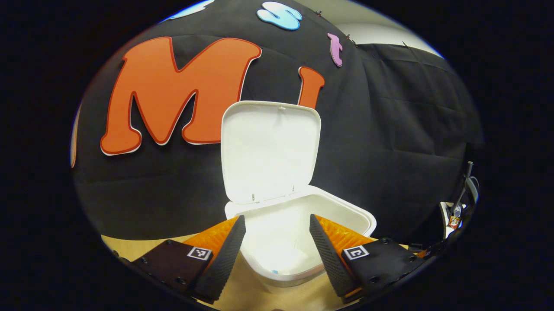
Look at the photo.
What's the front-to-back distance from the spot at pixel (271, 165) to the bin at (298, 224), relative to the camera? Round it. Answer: 7 cm
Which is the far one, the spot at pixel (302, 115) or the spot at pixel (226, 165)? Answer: The spot at pixel (302, 115)
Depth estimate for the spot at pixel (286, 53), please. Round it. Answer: 33 cm
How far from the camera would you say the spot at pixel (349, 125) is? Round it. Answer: 65 cm
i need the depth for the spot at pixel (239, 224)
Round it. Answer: 12 cm
